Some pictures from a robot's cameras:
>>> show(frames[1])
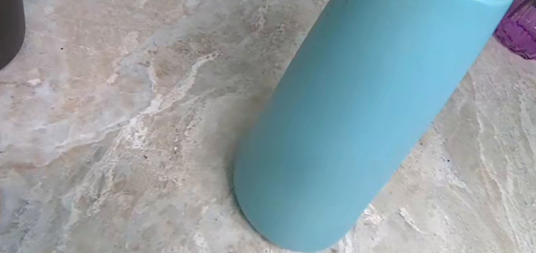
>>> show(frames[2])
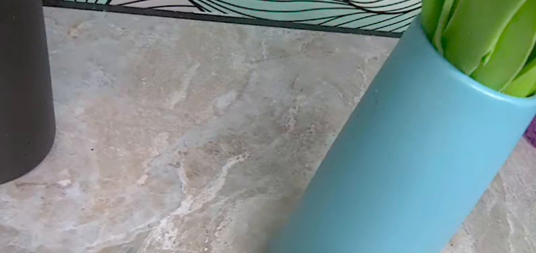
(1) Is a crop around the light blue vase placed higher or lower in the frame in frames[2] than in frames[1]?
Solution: lower
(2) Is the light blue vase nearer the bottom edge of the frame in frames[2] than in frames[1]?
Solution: yes
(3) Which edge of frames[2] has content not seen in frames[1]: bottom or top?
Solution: top
